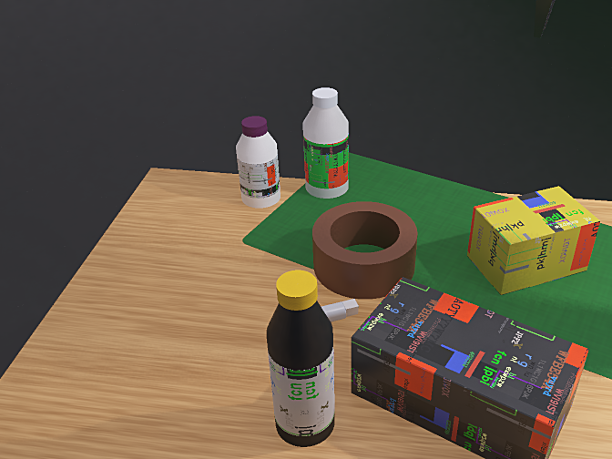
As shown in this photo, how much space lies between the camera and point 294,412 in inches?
21.26

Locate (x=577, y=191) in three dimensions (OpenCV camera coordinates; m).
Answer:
(0.961, -0.134, 2.318)

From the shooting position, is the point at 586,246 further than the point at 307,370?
Yes

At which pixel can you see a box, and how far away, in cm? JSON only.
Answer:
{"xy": [466, 372], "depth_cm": 52.8}

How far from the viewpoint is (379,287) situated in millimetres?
701

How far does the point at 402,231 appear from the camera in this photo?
0.723 m

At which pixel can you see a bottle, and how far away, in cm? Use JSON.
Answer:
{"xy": [301, 362], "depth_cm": 50.5}

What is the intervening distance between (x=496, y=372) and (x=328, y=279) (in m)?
0.237

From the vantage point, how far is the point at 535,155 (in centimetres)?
252.8

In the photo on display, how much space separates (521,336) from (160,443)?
31.9 cm

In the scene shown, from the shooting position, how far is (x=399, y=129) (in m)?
2.726

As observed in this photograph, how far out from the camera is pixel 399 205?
0.848 meters

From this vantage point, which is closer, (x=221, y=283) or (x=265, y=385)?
(x=265, y=385)

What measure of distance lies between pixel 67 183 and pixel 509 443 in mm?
2236

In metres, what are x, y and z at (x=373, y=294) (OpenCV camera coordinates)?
(0.072, 0.069, 0.706)

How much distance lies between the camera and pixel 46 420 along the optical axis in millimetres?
603

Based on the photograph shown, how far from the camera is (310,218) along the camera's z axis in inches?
32.79

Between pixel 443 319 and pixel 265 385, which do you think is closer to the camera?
pixel 443 319

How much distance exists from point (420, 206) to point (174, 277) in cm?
31.6
